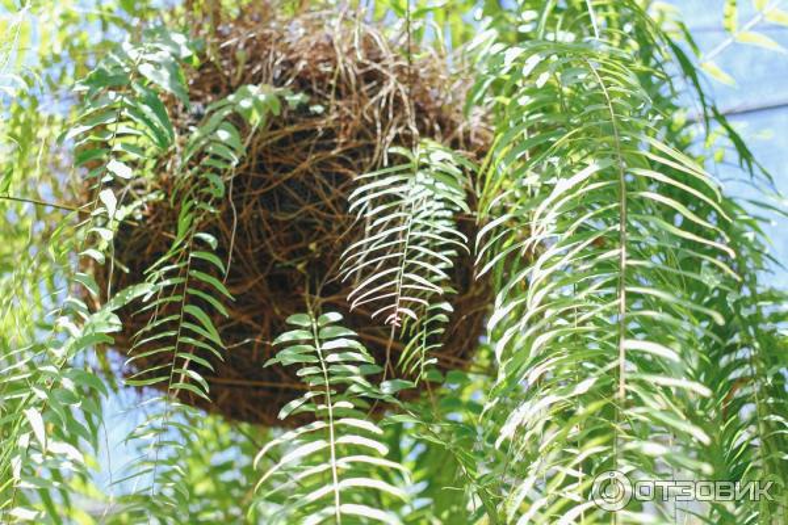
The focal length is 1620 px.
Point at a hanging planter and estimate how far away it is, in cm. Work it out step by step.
Pixel: (302, 201)
Endpoints: (212, 410), (373, 28)
Span in pixels = sqrt((373 - 212)**2 + (410 - 28)**2) = 415 px
Physical span ~ 41.9 cm
Depth = focal length * physical span / span in pixels = 1620 * 41.9 / 415 = 163.6 cm
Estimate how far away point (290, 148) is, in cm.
161.2
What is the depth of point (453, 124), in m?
1.705
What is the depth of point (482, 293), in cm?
171.8
